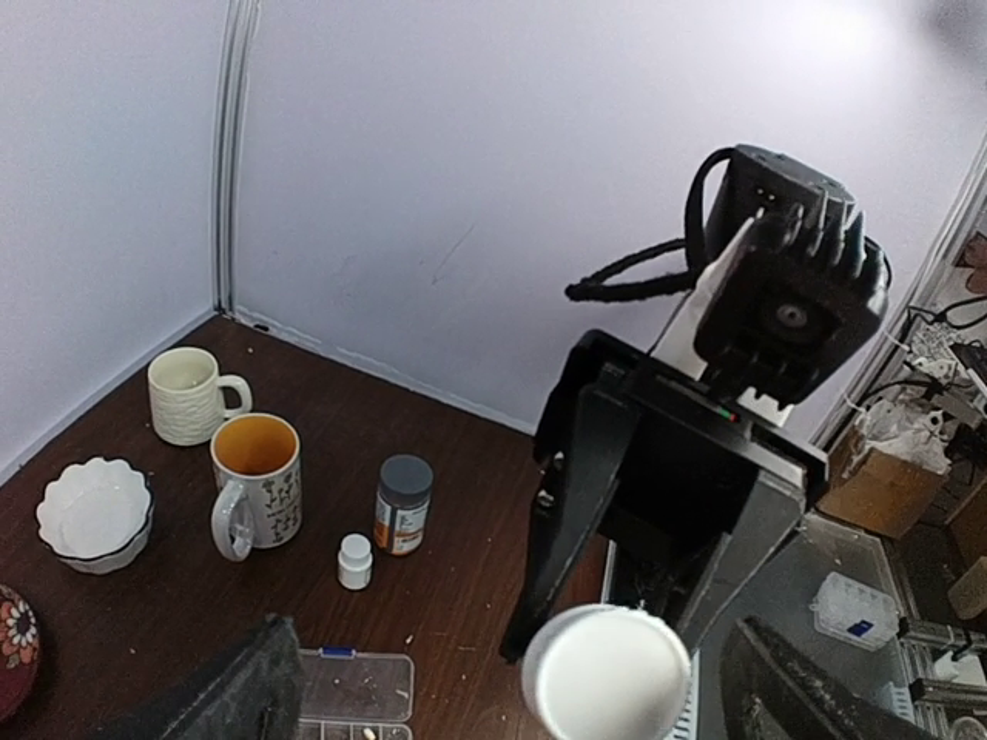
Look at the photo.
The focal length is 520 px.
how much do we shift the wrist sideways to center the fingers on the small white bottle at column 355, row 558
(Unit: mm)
left: 147mm

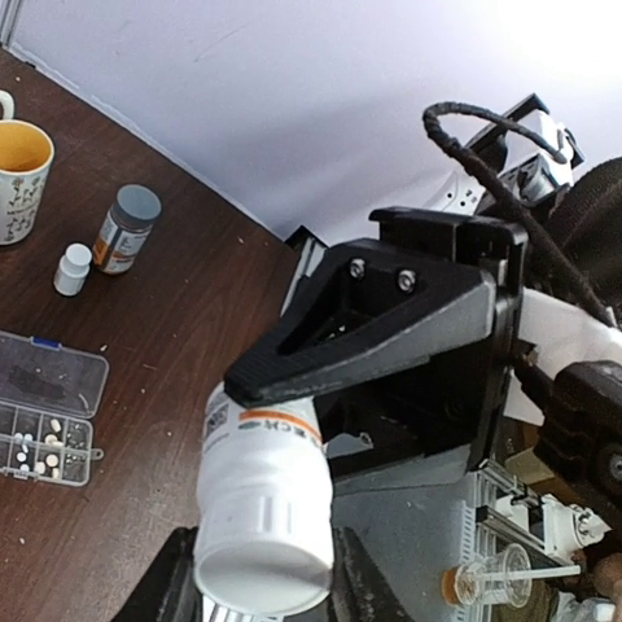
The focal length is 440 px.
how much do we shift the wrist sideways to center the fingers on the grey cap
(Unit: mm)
left: 134mm

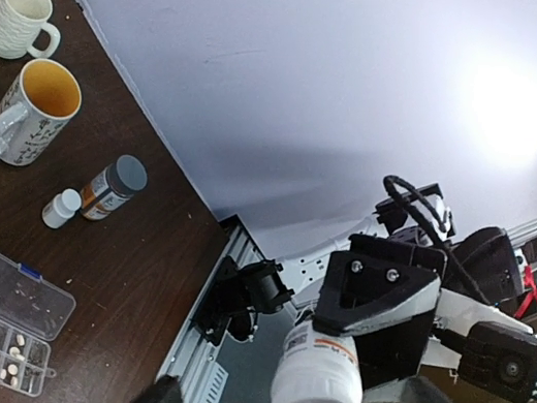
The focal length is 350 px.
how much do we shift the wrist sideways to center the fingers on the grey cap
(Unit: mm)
left: 208mm

